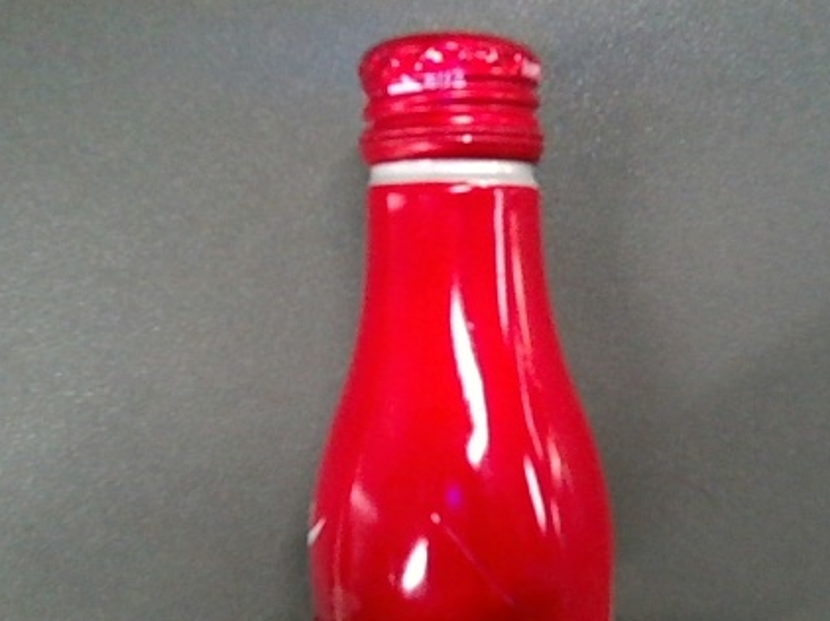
### what depth is the cap at (449,73) at
(Unit: inches)
4 inches.

### The cap at (449,73) — real length (inches)?
1 inch.

### With the gripper opened to 0.3 inches, will the cap at (449,73) fit between the fingers?
No.

